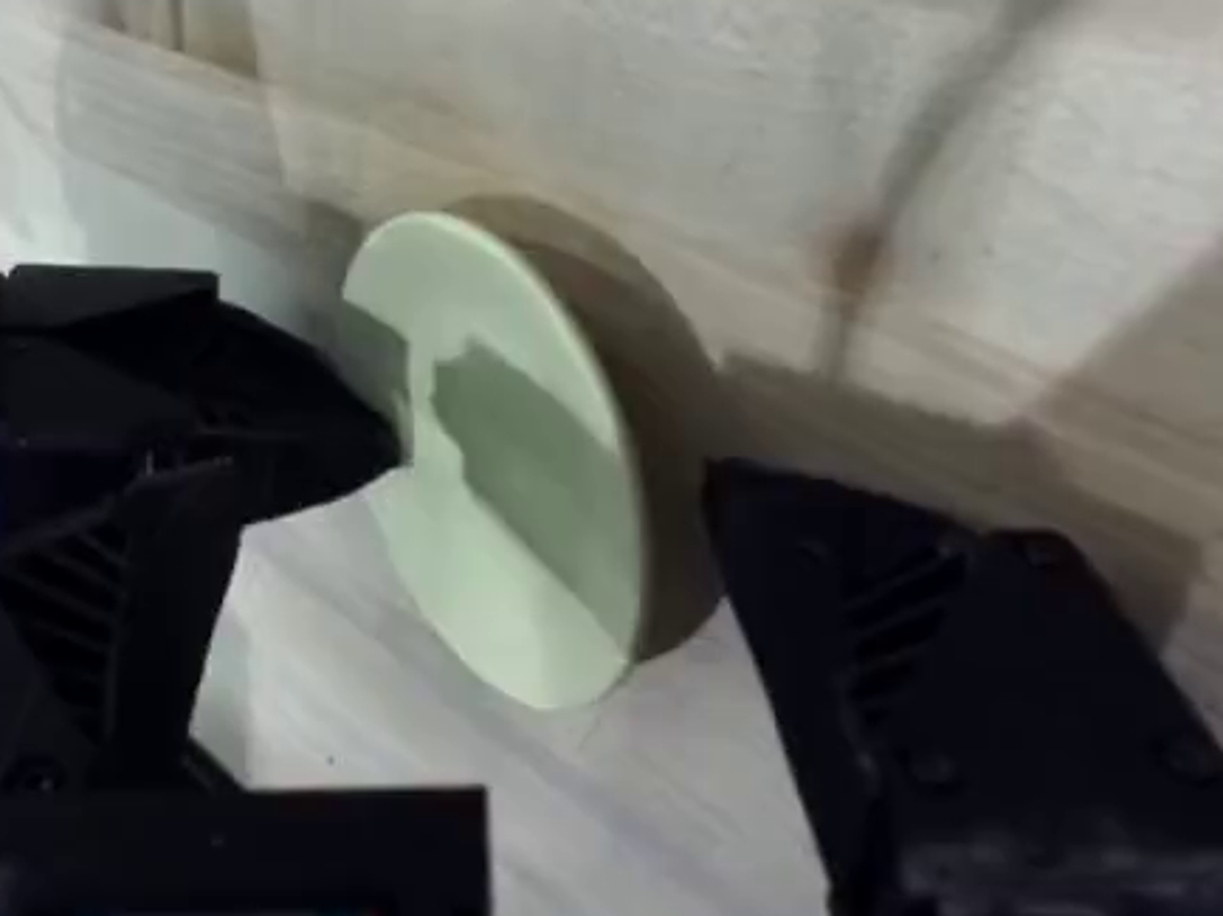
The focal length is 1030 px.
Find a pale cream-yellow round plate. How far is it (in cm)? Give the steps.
Position in the image: (505, 508)
Endpoints: (404, 219), (587, 701)
Size in pixels = √((587 - 404)² + (701 - 219)²) = 516 px
True size ≈ 11.1 cm
Distance = focal length × true size / size in pixels = 1030 × 11.1 / 516 = 22.2 cm
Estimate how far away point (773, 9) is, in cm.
16.8
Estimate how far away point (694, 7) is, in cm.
17.8
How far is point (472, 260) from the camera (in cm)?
21.2
